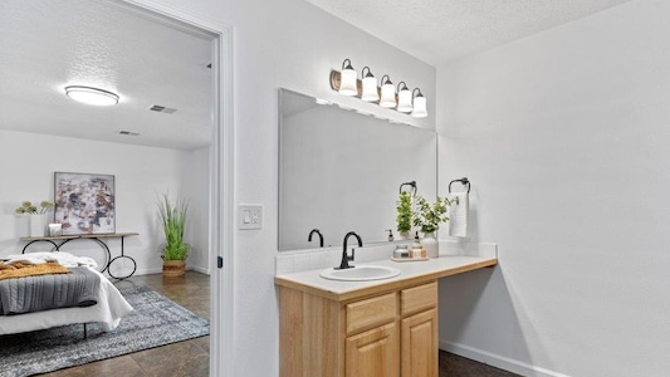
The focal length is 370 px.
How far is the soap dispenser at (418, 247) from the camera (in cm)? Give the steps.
Endpoints: (417, 230), (417, 259)
Physical size ≈ 20.3 cm
Size in the image = 259 - 230 = 29 px
Depth = focal length × physical size / size in the image = 370 × 20.3 / 29 = 259.0 cm
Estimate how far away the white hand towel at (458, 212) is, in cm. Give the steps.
Endpoints: (458, 192), (458, 237)
Physical size ≈ 34.4 cm
Size in the image = 237 - 192 = 45 px
Depth = focal length × physical size / size in the image = 370 × 34.4 / 45 = 282.8 cm
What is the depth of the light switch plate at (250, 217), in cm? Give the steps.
Endpoints: (237, 217), (263, 217)
Physical size ≈ 13.1 cm
Size in the image = 263 - 237 = 26 px
Depth = focal length × physical size / size in the image = 370 × 13.1 / 26 = 186.4 cm
